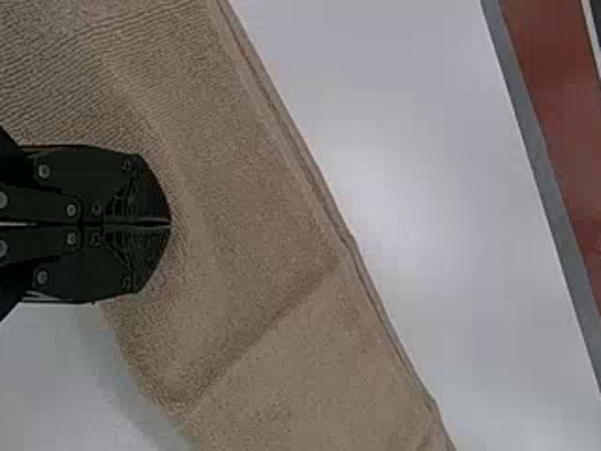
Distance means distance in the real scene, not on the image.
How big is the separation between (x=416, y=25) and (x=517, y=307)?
1.071 feet

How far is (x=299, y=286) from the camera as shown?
0.30 metres

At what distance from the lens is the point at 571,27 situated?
2.28 m

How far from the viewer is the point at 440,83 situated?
376 millimetres

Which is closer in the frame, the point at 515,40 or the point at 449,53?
the point at 449,53

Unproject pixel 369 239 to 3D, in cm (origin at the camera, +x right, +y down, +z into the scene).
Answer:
(5.6, 1.2, 33.4)

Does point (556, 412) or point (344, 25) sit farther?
point (556, 412)

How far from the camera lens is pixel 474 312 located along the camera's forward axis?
418mm

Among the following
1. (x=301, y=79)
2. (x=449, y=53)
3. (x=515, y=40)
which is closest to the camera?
(x=301, y=79)

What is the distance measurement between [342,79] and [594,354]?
3124mm

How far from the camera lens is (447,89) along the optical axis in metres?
0.38

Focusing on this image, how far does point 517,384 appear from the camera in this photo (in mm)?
472

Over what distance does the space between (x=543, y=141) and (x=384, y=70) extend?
218.4 cm

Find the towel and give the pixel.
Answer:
(280, 226)

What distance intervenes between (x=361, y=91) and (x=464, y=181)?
0.15 meters

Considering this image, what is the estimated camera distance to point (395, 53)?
0.34 m

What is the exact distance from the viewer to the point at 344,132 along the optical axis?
317 millimetres

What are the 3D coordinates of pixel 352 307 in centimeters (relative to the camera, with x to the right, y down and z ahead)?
(4.1, 6.5, 32.5)
